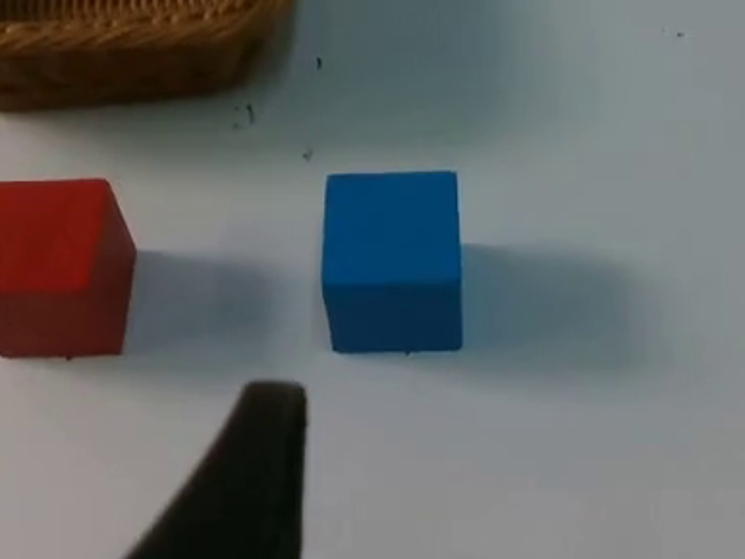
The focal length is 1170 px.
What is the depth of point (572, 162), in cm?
49.9
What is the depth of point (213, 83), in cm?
52.8
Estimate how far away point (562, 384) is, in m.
0.437
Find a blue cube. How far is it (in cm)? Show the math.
Position in the image: (394, 259)
Edges: (391, 172), (391, 351)
Size in pixels = 351 - 172 = 179 px
Actual size ≈ 6.9 cm
Depth = focal length * actual size / size in pixels = 1170 * 6.9 / 179 = 45.1 cm
